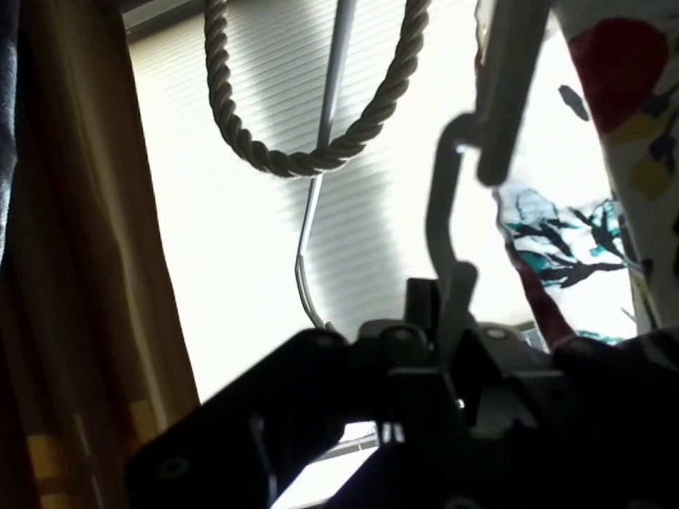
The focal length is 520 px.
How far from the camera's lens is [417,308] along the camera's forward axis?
5.71 inches

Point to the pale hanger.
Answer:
[513, 85]

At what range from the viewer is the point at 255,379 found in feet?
0.350

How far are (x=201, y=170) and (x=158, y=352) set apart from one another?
14.66 inches

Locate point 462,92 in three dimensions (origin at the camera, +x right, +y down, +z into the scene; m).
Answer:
(0.234, -0.310, 0.997)

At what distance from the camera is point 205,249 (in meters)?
1.028

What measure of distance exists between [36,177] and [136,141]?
19.7 cm

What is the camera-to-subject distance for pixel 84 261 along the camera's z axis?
2.953ft

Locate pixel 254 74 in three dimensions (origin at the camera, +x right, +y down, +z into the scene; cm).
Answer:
(-17.5, -37.0, 106.3)

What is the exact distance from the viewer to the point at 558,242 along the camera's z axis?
0.728 feet

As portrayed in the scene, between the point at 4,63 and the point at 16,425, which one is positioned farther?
the point at 16,425

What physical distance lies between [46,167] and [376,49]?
661 mm

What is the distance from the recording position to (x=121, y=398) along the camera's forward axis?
2.886ft

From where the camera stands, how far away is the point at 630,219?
17.1 centimetres

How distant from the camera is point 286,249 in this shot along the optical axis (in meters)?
1.004

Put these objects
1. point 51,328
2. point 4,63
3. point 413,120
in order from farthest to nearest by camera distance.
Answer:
1. point 413,120
2. point 51,328
3. point 4,63

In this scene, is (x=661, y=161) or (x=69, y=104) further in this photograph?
(x=69, y=104)

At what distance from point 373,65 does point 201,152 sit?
38.6cm
